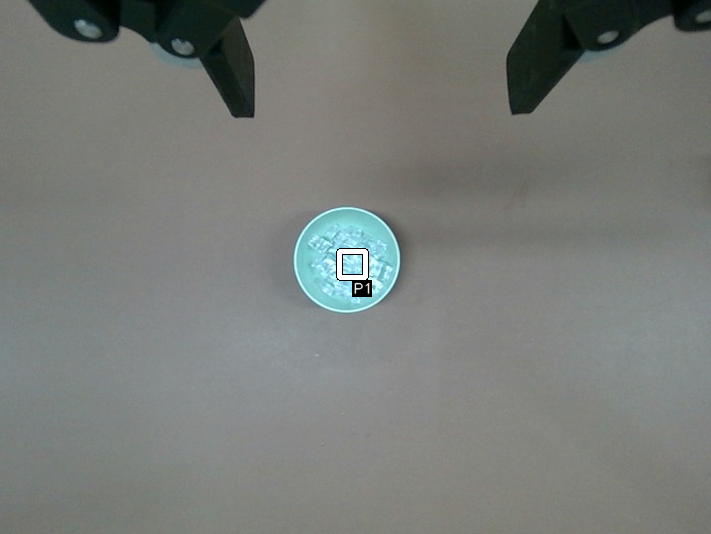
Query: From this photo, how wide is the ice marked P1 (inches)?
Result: Looks like 3.8 inches.
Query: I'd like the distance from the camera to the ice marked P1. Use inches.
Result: I'd say 22.6 inches.
